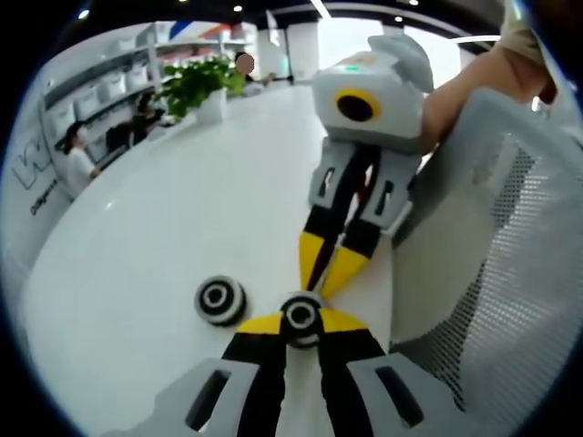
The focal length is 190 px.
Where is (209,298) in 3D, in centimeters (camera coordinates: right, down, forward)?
(-6.9, 5.8, 13.4)

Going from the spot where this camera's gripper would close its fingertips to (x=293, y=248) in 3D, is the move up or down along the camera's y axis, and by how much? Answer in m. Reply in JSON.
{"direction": "up", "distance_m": 0.036}

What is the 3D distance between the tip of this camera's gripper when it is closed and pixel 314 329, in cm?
1.4

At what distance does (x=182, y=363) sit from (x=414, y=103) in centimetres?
24.7

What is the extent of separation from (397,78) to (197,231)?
0.804 feet

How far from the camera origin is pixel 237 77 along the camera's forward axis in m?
0.558

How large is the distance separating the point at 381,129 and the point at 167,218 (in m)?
0.288

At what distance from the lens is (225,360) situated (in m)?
0.063

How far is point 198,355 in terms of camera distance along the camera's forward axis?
117mm

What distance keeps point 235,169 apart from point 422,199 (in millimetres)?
289

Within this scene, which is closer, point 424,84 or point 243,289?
point 424,84

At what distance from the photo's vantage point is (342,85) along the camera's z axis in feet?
0.285

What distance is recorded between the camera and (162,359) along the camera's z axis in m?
0.109

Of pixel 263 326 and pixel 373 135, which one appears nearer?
pixel 263 326

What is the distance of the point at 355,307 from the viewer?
14.1cm

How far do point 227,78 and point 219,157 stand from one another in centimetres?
41.5

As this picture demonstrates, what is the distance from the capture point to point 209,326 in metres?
0.136

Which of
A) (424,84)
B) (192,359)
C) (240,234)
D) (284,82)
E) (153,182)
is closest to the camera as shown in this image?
(424,84)

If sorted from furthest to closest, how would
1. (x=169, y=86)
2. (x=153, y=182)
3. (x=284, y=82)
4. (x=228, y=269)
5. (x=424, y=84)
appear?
1. (x=284, y=82)
2. (x=169, y=86)
3. (x=153, y=182)
4. (x=228, y=269)
5. (x=424, y=84)

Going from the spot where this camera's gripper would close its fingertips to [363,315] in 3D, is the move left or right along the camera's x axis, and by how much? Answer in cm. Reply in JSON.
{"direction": "right", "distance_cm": 4.8}

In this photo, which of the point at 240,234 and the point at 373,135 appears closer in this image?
the point at 373,135

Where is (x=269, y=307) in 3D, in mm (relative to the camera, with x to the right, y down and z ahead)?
(-23, 68, 148)

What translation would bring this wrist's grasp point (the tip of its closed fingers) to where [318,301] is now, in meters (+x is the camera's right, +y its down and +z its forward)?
(0.011, -0.003, 0.015)

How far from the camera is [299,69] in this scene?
2.830 metres

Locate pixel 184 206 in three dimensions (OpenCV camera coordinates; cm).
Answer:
(-17.2, -2.8, 25.8)

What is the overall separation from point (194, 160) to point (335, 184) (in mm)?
374

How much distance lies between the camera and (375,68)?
0.246ft
